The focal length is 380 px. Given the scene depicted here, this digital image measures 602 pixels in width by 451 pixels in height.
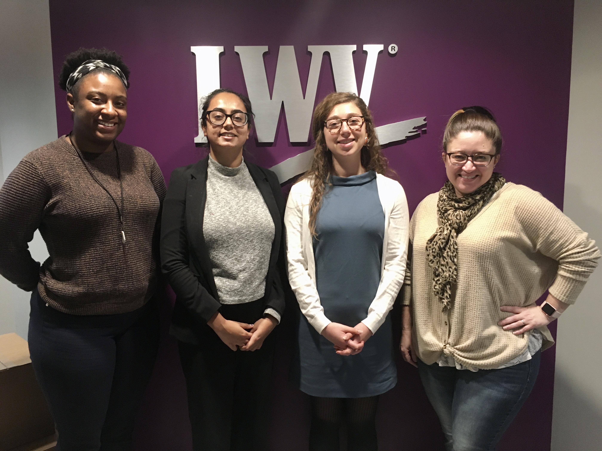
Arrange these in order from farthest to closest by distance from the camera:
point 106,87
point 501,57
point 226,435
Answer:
1. point 501,57
2. point 226,435
3. point 106,87

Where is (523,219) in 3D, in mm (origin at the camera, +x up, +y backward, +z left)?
(25, -1484, -880)

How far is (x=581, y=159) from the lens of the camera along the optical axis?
2.01m

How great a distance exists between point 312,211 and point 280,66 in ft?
2.79

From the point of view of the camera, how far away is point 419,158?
6.81 feet

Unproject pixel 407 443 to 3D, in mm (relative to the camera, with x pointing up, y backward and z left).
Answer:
(-1284, -2207, -627)

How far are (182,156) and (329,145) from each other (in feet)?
2.78

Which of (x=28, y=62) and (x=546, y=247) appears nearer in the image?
(x=546, y=247)

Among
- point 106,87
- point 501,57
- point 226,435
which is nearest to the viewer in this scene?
point 106,87

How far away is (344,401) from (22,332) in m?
1.99

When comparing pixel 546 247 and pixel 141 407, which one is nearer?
pixel 546 247

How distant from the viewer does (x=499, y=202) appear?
1527mm

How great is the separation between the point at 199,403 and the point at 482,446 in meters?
1.21

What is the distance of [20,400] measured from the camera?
197 centimetres

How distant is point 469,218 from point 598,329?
1.12m

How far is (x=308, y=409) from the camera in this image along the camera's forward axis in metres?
2.17

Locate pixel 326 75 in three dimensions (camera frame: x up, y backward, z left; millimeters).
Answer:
(801, -2010, -136)

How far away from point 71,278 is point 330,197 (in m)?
1.11

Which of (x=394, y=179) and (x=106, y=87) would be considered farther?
(x=394, y=179)

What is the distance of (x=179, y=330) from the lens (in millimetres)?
1628

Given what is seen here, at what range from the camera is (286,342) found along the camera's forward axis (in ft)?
6.94

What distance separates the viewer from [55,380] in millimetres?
1479

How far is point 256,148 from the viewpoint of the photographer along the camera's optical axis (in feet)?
6.73
